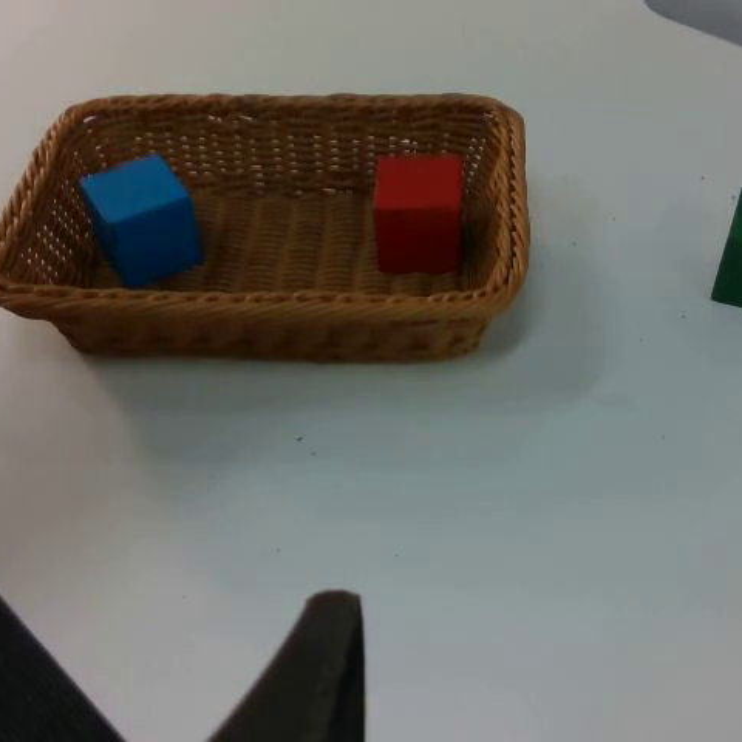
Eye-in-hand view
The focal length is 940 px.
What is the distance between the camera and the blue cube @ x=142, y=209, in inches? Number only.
21.1
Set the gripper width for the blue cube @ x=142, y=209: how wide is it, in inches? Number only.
2.3
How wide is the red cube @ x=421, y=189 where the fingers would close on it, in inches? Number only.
1.9
